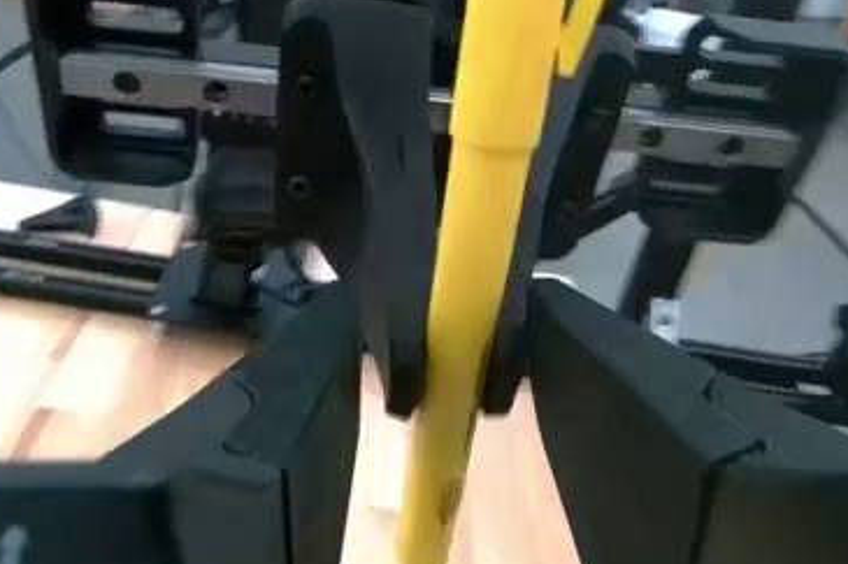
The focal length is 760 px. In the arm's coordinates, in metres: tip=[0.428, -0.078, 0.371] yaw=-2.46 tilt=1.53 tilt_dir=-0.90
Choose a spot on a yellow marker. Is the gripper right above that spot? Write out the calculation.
Yellow marker: pixel (521, 31)
Where the gripper would land: (449, 319)
Gap right in the image ≈ -0.002 m
Gap up in the image ≈ -0.006 m (as if seen from straight overhead; perspective puts the point's pixel above the landing spot)
Image right, in the arm's axes = (cos(yaw), sin(yaw)) = (cos(-2.46), sin(-2.46)) = (-0.777, -0.630)
Image up, in the arm's axes = (-sin(yaw), cos(yaw)) = (0.630, -0.777)
Move = gap right × image right + gap up × image up = -0.002 × (-0.777, -0.630) + (-0.006) × (0.630, -0.777) = (-0.002, 0.006) m
Target = tip + move = (0.428, -0.078) + (-0.002, 0.006) = (0.426, -0.072) m
Distance to move = √((-0.002)² + 0.006²) = 0.006 m
Lined up (within 0.02 m)? 0.006 < 0.02, so yes
